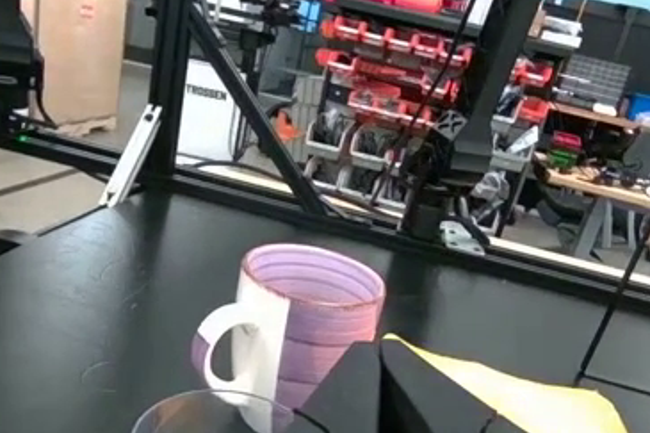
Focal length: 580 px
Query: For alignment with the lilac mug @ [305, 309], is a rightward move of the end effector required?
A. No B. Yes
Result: A
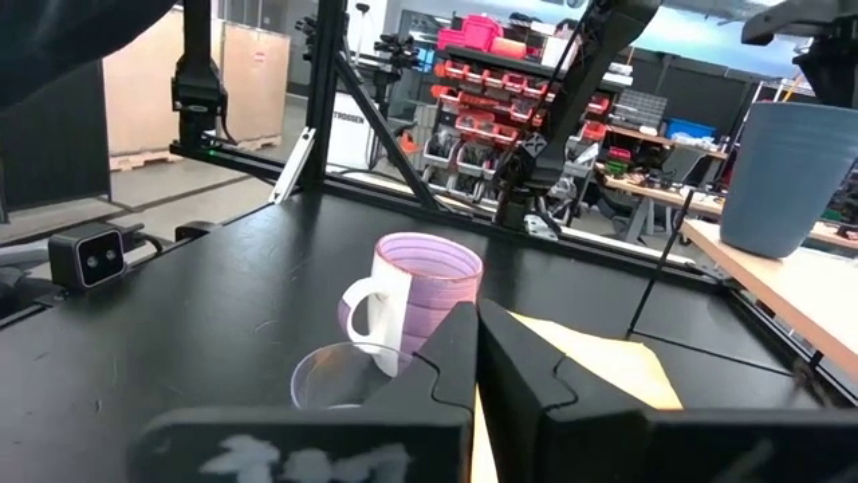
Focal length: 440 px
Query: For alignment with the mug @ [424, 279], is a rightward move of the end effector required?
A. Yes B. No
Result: B
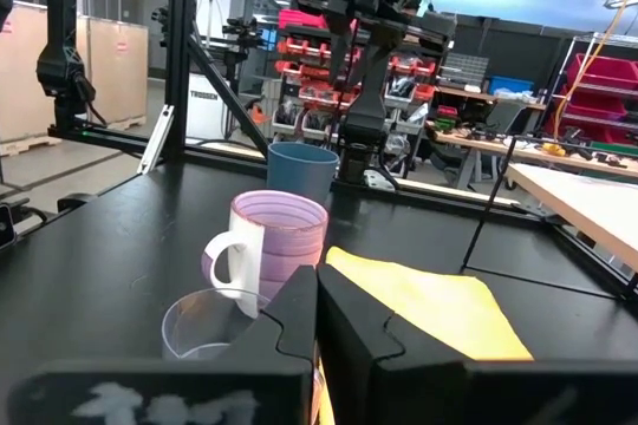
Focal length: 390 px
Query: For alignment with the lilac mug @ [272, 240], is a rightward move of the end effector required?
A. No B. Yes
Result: A
